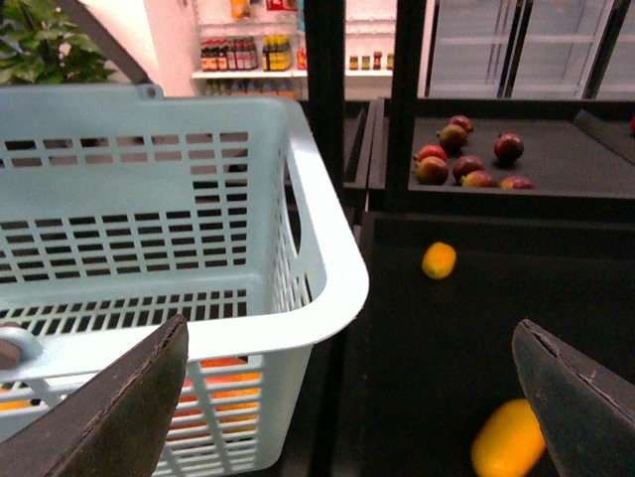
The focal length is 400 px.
[request] how much further back is the point at 430,251 compared to the point at 347,238
Measure in cm. Use a full sentence.
[reply] The offset in depth of the point at 430,251 relative to the point at 347,238 is 54.8cm.
[request] how much further back is the point at 133,156 compared to the point at 519,370
Measure in cm. Use a full sentence.
[reply] The offset in depth of the point at 133,156 relative to the point at 519,370 is 25.3cm.
[request] Distance of the point at 63,119 from the lens? Measure in cm. Use a full sentence.
[reply] From the viewpoint of this photo, the point at 63,119 is 33.0cm away.
